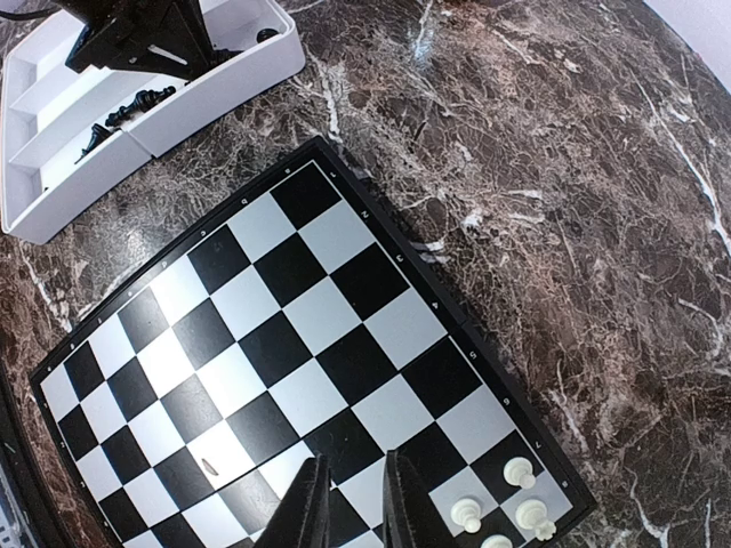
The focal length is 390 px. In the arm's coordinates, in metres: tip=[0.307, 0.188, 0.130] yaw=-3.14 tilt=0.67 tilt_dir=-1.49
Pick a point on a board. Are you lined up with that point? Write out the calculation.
Board: pixel (288, 333)
Going straight down, the gripper lands at: (370, 419)
Offset right in the image ~ -0.044 m
Offset up in the image ~ 0.045 m
Image right, in the arm's axes = (cos(yaw), sin(yaw)) = (cos(-3.14), sin(-3.14)) = (-1.000, -0.002)
Image up, in the arm's axes = (-sin(yaw), cos(yaw)) = (0.002, -1.000)
Move = offset right * image right + offset up * image up = -0.044 * (-1.000, -0.002) + 0.045 * (0.002, -1.000) = (0.044, -0.045) m
Goal = tip + move = (0.307, 0.188) + (0.044, -0.045) = (0.351, 0.143) m
Length of the move = sqrt(0.044**2 + (-0.045)**2) = 0.063 m
Lined up (within 0.02 m)? 0.063 >= 0.02, so no
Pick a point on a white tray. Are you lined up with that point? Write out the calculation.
White tray: pixel (51, 103)
Going straight down, the gripper lands at: (370, 419)
Offset right in the image ~ -0.319 m
Offset up in the image ~ 0.268 m
Image right, in the arm's axes = (cos(yaw), sin(yaw)) = (cos(-3.14), sin(-3.14)) = (-1.000, -0.002)
Image up, in the arm's axes = (-sin(yaw), cos(yaw)) = (0.002, -1.000)
Move = offset right * image right + offset up * image up = -0.319 * (-1.000, -0.002) + 0.268 * (0.002, -1.000) = (0.320, -0.267) m
Goal = tip + move = (0.307, 0.188) + (0.320, -0.267) = (0.627, -0.079) m
Length of the move = sqrt(0.320**2 + (-0.267)**2) = 0.417 m
Lined up (within 0.02 m)? 0.417 >= 0.02, so no
